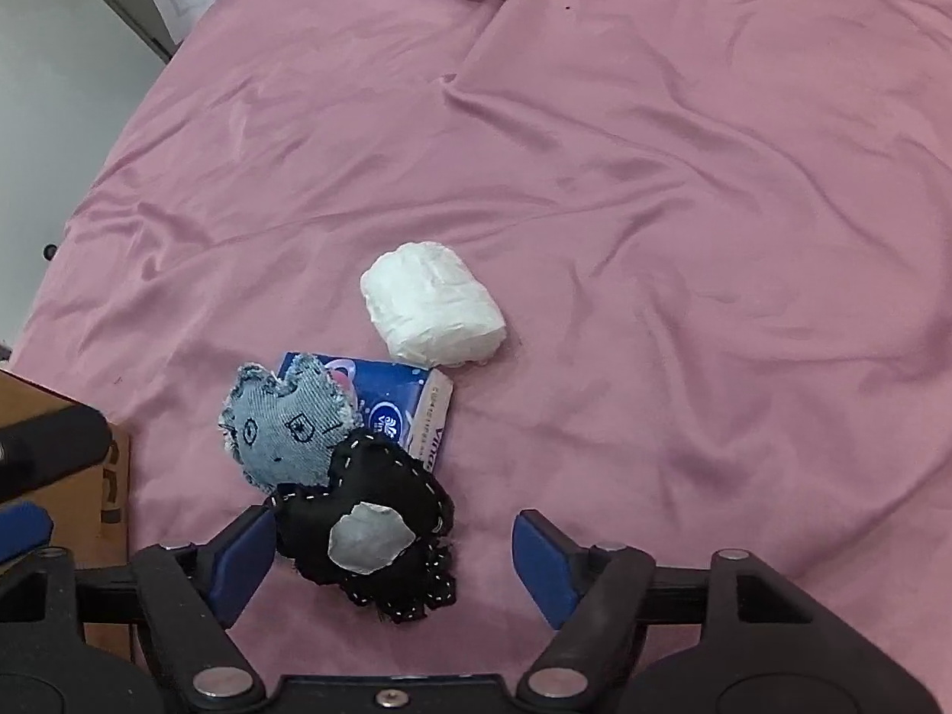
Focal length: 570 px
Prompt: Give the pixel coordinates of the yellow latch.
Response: Not visible

Prompt: Do you see a blue tissue pack anywhere?
Response: Yes

Prompt: Locate the white wad and estimate the distance from the camera (cm).
Response: (433,314), 18.9 centimetres

Prompt: Give the pixel coordinates of the black stitched plushie.
Response: (376,528)

